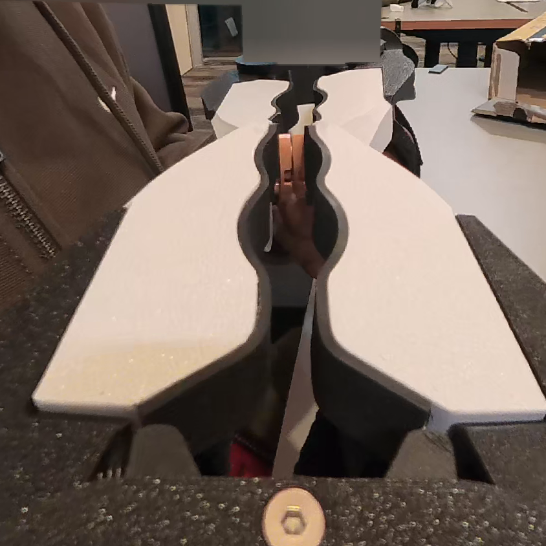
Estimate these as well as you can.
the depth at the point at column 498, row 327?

3.0 inches

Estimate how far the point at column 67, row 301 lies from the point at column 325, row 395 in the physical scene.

1.6 inches

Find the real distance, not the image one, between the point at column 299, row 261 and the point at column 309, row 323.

2.2 inches

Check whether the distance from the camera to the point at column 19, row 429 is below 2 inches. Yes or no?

No

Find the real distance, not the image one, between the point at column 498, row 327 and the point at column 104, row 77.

10.4 inches

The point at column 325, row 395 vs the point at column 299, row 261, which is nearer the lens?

The point at column 325, row 395

